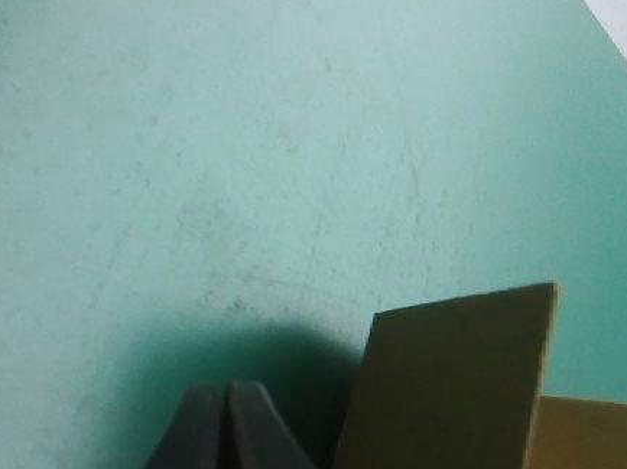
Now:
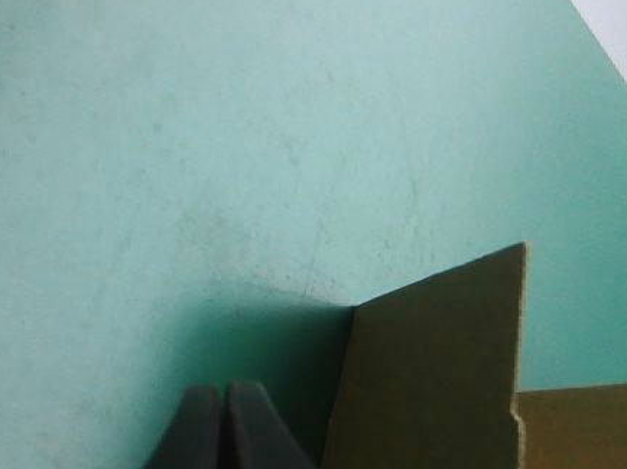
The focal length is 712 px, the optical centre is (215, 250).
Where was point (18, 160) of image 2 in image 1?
[13, 157]
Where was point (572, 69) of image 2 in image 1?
[574, 53]
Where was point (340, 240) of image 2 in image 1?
[340, 230]
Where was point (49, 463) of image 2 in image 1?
[52, 459]
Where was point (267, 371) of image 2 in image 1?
[269, 363]
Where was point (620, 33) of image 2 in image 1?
[622, 15]
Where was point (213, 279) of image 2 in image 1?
[213, 271]
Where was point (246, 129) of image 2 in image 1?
[244, 120]
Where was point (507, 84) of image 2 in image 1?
[508, 69]
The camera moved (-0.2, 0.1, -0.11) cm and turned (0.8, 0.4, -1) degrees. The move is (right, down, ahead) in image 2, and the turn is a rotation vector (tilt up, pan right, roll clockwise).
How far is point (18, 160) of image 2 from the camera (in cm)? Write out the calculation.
Match in image 1: (13, 157)
Lens distortion: small
Without the rotation = (13, 157) rotated by (-0.8, -0.4, 1) degrees = (10, 163)
Parallax in x = 10 - 18 = -8 px, too small to triangulate
Depth by eye ~ 23.4 cm
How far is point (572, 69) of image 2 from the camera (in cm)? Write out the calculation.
Match in image 1: (574, 53)
Lens distortion: small
Without the rotation = (574, 53) rotated by (-0.8, -0.4, 1) degrees = (570, 71)
Parallax in x = 570 - 572 = -2 px, too small to triangulate
Depth by eye ~ 52.5 cm
